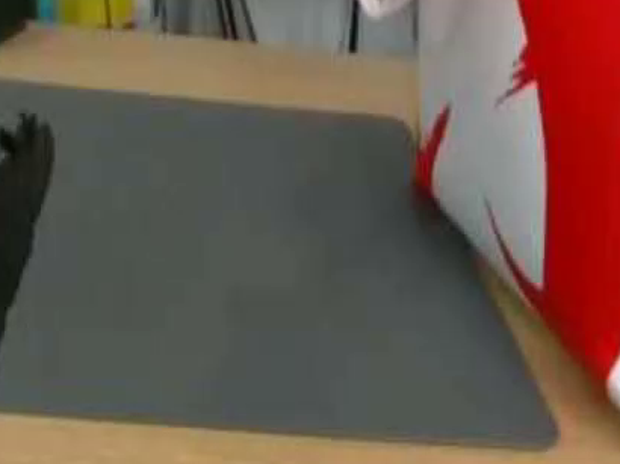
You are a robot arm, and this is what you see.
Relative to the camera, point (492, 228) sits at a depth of 15 inches.
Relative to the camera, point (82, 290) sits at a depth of 14 inches.
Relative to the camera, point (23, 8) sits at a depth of 32 inches.
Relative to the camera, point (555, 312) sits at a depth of 13 inches.
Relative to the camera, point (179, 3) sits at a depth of 95 inches.
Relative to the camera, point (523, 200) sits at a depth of 13 inches.
